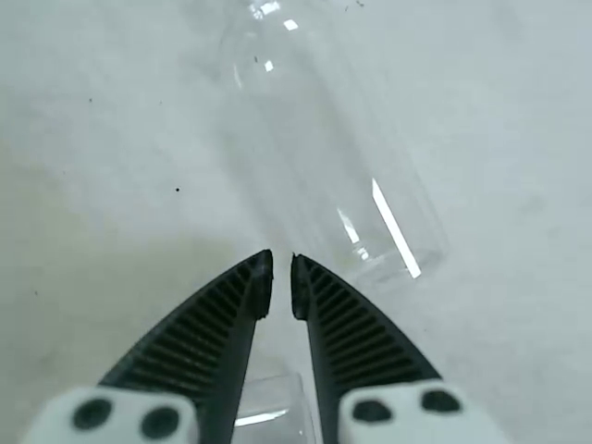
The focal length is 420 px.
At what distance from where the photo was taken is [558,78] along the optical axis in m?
0.163

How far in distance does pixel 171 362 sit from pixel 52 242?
0.329 ft

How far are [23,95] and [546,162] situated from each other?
0.199 meters

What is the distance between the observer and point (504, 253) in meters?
0.165

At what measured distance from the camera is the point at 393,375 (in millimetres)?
87

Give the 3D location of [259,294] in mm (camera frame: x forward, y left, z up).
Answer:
(118, 13, -20)

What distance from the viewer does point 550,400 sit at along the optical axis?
0.553 ft

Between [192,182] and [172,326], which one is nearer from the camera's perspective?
[172,326]

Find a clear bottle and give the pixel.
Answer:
(333, 157)

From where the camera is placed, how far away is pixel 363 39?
6.22 inches

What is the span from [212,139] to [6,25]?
8.5 cm

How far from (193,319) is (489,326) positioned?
0.400ft

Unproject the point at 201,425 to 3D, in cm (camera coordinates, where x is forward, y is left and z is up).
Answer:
(7.2, 1.8, -3.5)

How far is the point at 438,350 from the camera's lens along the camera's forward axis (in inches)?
6.50

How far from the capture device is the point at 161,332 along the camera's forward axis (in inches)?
3.59

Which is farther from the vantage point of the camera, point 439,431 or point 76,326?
point 76,326

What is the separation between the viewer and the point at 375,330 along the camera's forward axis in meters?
0.100
